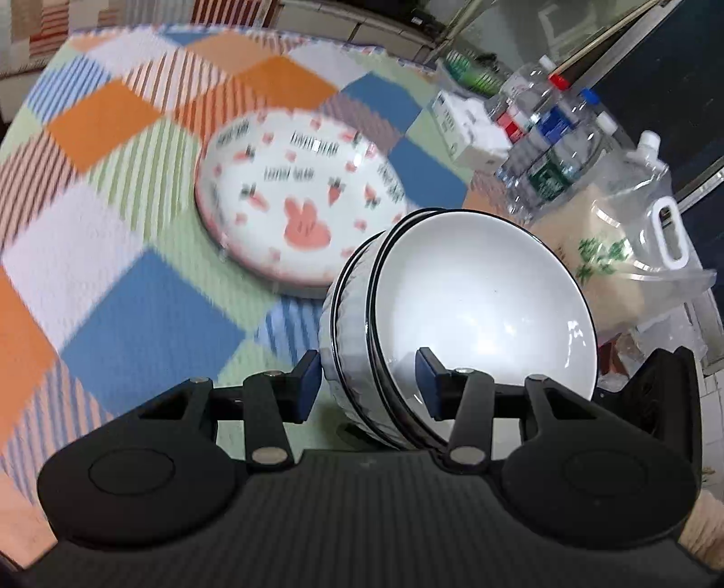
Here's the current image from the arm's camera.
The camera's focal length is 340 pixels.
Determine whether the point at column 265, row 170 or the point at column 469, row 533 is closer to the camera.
The point at column 469, row 533.
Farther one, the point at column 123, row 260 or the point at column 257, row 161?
The point at column 257, row 161.
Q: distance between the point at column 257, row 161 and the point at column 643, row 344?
~935 millimetres.
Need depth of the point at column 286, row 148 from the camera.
~330 millimetres.
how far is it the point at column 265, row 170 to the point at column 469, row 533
~327 millimetres.
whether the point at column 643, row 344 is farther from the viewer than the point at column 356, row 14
No.
